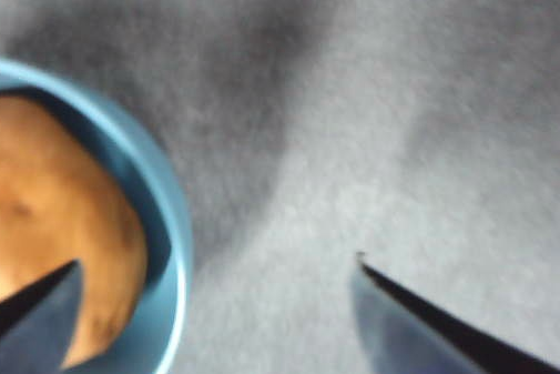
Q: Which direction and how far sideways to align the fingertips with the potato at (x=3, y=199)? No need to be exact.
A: Approximately 6 cm to the left.
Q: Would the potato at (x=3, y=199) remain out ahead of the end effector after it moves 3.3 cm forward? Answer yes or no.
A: no
